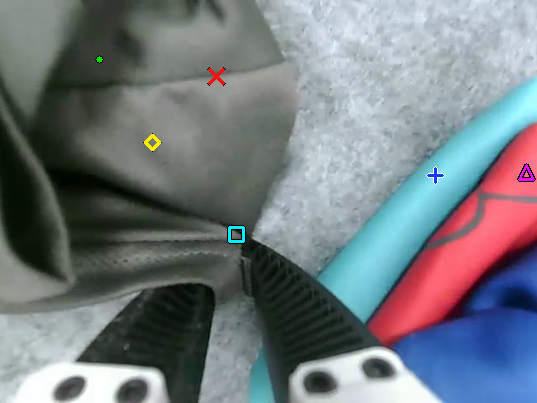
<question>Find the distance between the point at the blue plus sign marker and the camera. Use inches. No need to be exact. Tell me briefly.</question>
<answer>5 in from the camera.</answer>
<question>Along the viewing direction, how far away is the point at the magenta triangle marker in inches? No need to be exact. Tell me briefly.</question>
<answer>It's about 4 in away.</answer>
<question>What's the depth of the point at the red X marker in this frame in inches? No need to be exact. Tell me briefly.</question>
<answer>About 4 in.</answer>
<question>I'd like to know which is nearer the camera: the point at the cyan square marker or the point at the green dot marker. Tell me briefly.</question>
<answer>Pretty sure it's the point at the green dot marker.</answer>
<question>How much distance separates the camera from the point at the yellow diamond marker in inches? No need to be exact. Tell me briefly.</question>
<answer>Close to 4 in.</answer>
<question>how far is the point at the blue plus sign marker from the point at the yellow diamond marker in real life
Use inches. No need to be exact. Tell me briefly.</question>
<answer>Just about 3 in.</answer>
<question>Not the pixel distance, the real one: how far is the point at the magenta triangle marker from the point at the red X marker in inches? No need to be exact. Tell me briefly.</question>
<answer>Around 3 in.</answer>
